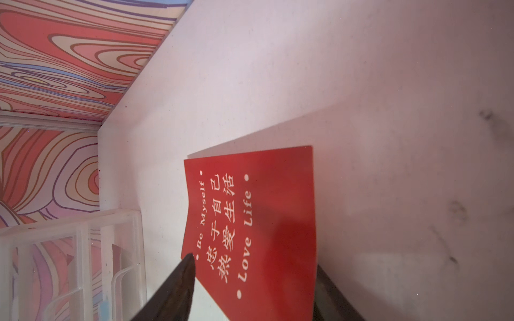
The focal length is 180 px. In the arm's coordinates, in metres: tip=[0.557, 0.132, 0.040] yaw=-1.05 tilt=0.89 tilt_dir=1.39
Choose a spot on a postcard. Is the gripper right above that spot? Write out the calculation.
Postcard: at (250, 208)
Going straight down, the gripper lands at: (250, 261)
Error right in the picture ≈ -0.001 m
Error up in the picture ≈ 0.026 m
Picture right, in the arm's axes = (cos(yaw), sin(yaw)) = (cos(-1.05), sin(-1.05)) = (0.498, -0.867)
Picture up, in the arm's axes = (-sin(yaw), cos(yaw)) = (0.867, 0.498)
Move = error right × picture right + error up × picture up = -0.001 × (0.498, -0.867) + 0.026 × (0.867, 0.498) = (0.022, 0.014) m
Goal = tip + move = (0.557, 0.132) + (0.022, 0.014) = (0.579, 0.146) m
Distance to move = √(0.022² + 0.014²) = 0.026 m
Lined up (within 0.02 m)? 0.026 ≥ 0.02, so no
